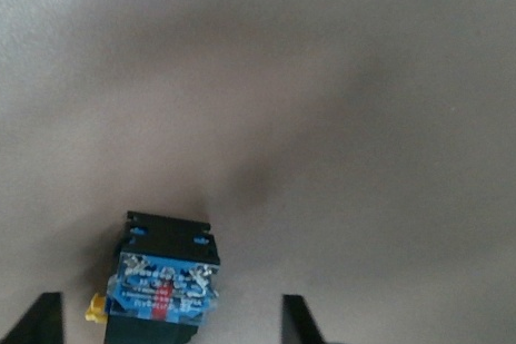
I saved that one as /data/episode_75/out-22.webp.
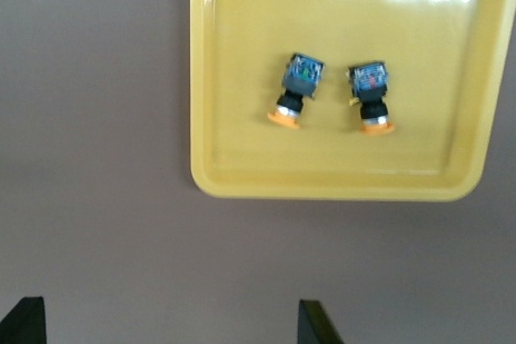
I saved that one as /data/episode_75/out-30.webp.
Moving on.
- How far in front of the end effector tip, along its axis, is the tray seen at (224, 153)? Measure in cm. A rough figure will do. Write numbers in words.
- thirty-six centimetres
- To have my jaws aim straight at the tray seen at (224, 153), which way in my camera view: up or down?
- up
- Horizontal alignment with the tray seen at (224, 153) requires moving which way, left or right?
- right
